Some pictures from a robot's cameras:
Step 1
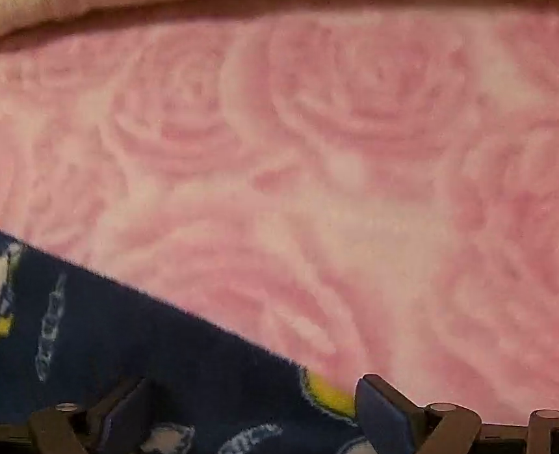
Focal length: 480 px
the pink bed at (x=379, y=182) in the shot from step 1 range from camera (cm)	19.5
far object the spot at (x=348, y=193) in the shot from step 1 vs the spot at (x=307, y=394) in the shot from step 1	spot at (x=348, y=193) in the shot from step 1
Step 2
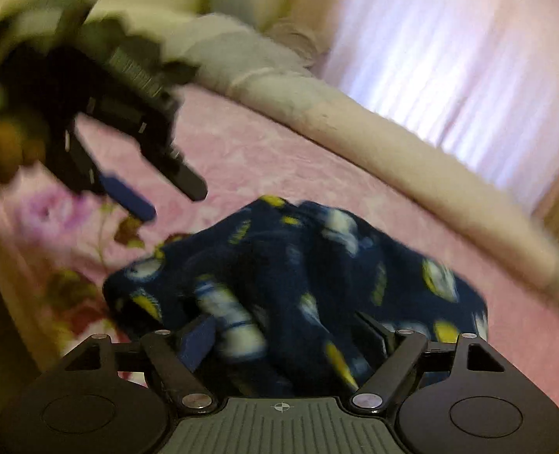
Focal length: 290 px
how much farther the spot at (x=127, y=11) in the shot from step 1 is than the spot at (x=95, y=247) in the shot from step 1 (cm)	8.0
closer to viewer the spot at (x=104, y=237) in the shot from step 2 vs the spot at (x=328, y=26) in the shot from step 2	spot at (x=104, y=237) in the shot from step 2
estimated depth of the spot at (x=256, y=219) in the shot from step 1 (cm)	19.4
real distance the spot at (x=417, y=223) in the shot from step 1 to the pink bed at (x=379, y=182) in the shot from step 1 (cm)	2.4
